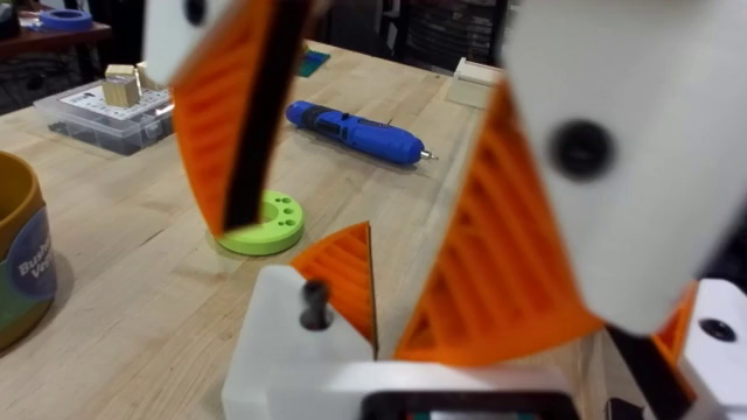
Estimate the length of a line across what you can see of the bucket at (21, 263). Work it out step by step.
Actual span ~ 11.6 cm
Opposite edges: (28, 165), (28, 333)
Apparent span = 333 - 165 = 168 px
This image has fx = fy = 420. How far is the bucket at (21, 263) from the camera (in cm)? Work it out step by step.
Depth = focal length * actual span / apparent span = 420 * 11.6 / 168 = 29.0 cm
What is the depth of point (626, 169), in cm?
8.1
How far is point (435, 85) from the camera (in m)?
0.88
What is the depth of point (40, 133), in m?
0.51
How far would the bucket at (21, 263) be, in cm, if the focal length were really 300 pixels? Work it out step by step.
Depth = focal length * actual span / apparent span = 300 * 11.6 / 168 = 20.7 cm
